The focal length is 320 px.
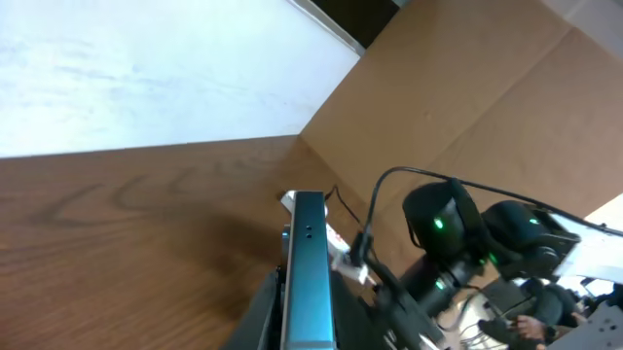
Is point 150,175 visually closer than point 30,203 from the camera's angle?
No

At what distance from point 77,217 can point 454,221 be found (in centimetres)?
46.1

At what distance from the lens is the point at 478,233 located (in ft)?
1.10

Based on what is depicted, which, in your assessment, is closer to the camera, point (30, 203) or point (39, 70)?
point (39, 70)

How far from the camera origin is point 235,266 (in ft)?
1.72

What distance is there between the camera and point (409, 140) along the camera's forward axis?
1.05 metres

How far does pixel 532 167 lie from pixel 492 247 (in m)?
0.73

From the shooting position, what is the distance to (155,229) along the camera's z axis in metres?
0.47

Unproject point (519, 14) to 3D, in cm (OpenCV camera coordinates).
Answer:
(56.3, -44.3, 85.7)

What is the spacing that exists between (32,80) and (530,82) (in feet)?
3.52

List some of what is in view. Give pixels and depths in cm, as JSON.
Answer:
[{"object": "brown cardboard wall", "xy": [467, 87], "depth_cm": 94.6}, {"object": "phone", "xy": [307, 277], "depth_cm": 8.1}]

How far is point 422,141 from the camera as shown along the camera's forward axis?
3.379ft

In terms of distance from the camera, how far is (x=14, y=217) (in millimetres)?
360

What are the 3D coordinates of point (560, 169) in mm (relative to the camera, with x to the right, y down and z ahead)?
(694, -16, 882)

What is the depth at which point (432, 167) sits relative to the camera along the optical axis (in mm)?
1031

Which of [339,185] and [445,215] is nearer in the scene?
[445,215]

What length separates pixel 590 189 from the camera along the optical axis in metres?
0.86

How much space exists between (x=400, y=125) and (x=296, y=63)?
437 mm
